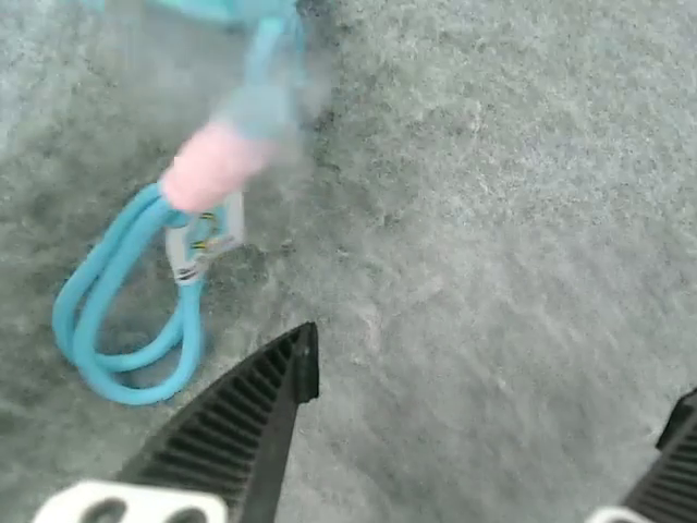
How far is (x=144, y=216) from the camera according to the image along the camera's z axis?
0.169 metres

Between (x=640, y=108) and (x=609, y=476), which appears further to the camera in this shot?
(x=640, y=108)

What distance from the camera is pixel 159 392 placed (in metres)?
0.176

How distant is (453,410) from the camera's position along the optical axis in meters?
0.198

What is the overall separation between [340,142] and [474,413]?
129 mm

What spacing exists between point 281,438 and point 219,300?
96mm

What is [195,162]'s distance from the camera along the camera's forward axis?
0.145 m

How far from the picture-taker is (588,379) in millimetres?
214

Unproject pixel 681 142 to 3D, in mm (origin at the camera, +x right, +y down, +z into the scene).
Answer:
(171, -63, 261)

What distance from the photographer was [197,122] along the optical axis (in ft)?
0.672

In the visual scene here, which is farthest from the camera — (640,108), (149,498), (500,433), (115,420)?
(640,108)

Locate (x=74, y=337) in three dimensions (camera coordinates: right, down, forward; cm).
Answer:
(-10.0, 2.6, 17.3)

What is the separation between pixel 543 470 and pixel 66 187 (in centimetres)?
21.8

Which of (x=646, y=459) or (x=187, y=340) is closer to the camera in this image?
(x=187, y=340)

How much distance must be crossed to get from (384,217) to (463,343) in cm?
6.3

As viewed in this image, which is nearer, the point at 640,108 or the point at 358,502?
the point at 358,502

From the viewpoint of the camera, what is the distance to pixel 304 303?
0.196 metres

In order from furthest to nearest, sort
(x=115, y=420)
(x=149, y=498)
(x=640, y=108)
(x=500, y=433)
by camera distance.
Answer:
1. (x=640, y=108)
2. (x=500, y=433)
3. (x=115, y=420)
4. (x=149, y=498)

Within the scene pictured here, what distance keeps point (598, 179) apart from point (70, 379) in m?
0.245

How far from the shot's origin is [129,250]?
0.566 ft

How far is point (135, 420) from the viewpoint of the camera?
17.3 cm

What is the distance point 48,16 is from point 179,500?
0.704 ft

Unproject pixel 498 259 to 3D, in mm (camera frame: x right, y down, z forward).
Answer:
(63, -1, 221)
